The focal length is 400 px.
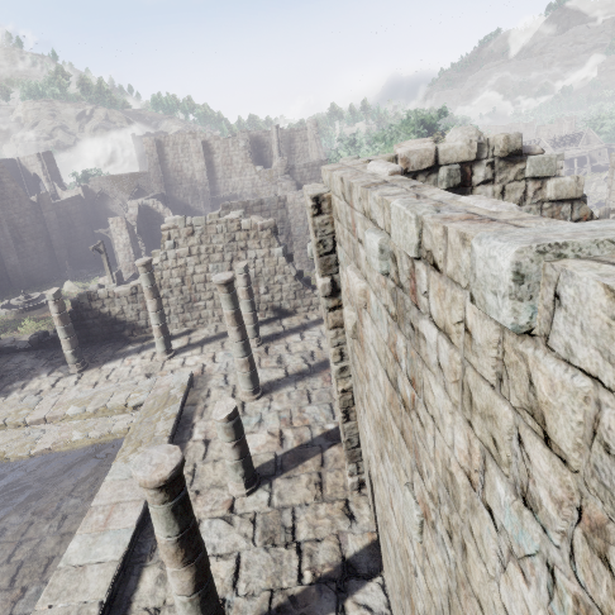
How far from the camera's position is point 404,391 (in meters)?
3.96

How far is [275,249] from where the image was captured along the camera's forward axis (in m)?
17.1

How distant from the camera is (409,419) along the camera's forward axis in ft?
12.9

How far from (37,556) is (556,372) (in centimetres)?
1107

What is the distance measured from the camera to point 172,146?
4404cm

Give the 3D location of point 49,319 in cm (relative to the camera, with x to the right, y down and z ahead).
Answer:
(-1770, 76, 2759)

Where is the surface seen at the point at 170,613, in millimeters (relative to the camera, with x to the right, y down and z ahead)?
(-2370, 5226, 7294)

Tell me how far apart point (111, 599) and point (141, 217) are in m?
34.2

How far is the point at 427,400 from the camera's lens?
3.30 m

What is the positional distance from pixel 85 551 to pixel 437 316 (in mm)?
8804

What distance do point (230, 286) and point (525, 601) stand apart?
9.98m

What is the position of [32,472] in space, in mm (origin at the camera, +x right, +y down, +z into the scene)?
(-7534, 4479, 11258)

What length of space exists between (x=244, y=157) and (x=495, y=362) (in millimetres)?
47428

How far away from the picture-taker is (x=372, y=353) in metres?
5.24

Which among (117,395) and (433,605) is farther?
(117,395)

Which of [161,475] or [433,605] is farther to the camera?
[161,475]

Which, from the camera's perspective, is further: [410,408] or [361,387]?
[361,387]

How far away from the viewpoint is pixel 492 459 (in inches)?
87.7

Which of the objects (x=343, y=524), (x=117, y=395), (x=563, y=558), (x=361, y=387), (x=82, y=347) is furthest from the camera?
(x=82, y=347)

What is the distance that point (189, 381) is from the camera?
13450 mm

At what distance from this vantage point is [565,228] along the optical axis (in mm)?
1785

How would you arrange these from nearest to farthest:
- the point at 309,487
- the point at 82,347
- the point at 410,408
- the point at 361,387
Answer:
1. the point at 410,408
2. the point at 361,387
3. the point at 309,487
4. the point at 82,347

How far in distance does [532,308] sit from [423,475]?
2574 mm
